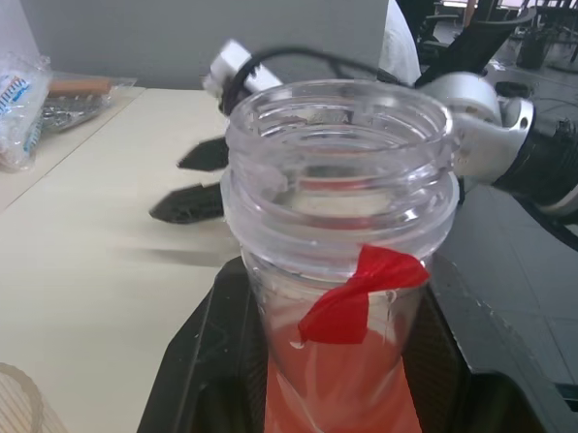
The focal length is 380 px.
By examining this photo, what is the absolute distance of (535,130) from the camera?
24.4 cm

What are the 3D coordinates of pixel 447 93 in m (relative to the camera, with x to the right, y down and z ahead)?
(0.105, -0.081, 0.249)

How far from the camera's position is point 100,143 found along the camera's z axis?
47.7 centimetres

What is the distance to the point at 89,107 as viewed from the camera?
52.7cm

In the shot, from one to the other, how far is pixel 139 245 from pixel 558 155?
1.039 ft

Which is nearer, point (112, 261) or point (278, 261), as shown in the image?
point (278, 261)

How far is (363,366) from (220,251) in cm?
25.2

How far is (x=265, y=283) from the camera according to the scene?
0.066 metres

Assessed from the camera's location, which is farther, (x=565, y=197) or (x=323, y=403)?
(x=565, y=197)

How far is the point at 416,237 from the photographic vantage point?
6.2cm

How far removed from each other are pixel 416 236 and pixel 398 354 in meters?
0.025

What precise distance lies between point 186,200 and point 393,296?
0.839ft

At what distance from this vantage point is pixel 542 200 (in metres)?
0.263

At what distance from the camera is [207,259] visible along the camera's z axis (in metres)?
0.305

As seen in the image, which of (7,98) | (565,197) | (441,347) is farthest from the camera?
(7,98)

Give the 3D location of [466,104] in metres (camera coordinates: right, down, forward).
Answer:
(0.115, -0.073, 0.243)

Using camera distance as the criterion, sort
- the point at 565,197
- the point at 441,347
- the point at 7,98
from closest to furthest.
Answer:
the point at 441,347, the point at 565,197, the point at 7,98

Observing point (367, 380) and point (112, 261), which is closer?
point (367, 380)

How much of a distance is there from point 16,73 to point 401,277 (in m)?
0.515

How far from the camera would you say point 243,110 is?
0.074 m

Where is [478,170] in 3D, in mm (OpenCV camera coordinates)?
(130, -32, 257)

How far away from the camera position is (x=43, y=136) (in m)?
0.485
